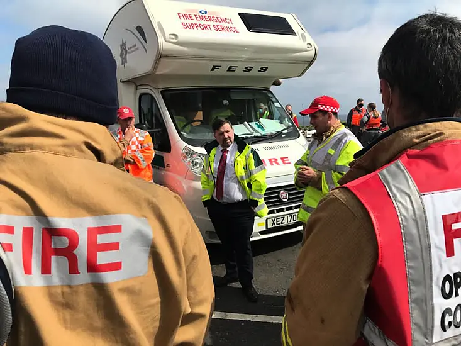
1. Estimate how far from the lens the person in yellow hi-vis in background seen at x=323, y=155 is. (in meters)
About 4.895 meters.
